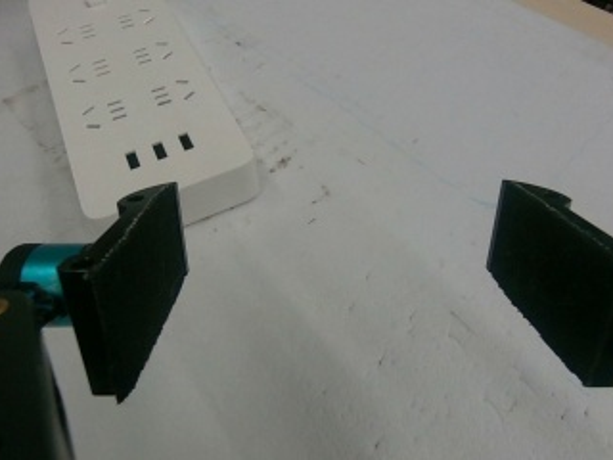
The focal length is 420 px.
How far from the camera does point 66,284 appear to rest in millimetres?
71

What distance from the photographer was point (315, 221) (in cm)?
22.4

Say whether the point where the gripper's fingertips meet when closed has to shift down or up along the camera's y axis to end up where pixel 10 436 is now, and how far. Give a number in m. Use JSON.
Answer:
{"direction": "down", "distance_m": 0.017}

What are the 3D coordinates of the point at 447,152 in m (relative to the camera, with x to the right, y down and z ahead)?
(0.085, -0.047, 0.252)

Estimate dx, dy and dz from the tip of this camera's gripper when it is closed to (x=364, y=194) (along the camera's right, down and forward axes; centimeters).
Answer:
(2.5, -2.6, 12.2)

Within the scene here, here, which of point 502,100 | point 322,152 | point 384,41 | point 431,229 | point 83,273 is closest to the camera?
point 83,273

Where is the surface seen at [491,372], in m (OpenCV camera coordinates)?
(0.081, 0.062, 0.182)

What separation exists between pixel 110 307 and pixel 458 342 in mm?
159

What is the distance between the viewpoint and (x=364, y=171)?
243 mm

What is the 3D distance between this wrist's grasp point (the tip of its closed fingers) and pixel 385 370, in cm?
9.2

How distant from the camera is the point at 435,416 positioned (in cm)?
17.2

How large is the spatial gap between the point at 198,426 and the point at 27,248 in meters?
0.115

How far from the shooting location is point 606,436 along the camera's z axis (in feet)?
0.552

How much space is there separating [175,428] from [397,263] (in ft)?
0.411

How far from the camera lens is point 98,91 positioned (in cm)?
23.7

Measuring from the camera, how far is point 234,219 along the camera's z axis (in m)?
0.224

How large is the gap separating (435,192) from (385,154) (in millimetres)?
38

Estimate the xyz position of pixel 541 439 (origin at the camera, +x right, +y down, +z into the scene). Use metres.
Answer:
(0.095, 0.084, 0.167)

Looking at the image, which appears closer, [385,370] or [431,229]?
[385,370]

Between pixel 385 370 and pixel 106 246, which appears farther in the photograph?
pixel 385 370

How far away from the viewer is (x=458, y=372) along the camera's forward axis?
0.181 metres

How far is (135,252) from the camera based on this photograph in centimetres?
8.5

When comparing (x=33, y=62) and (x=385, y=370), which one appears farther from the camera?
(x=33, y=62)

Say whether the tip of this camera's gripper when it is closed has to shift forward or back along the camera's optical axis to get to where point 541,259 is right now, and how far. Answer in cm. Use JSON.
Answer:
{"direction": "back", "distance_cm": 2.0}

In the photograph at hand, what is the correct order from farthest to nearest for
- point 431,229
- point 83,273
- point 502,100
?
point 502,100
point 431,229
point 83,273

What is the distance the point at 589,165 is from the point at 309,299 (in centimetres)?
18.8

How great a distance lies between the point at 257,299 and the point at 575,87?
263 mm
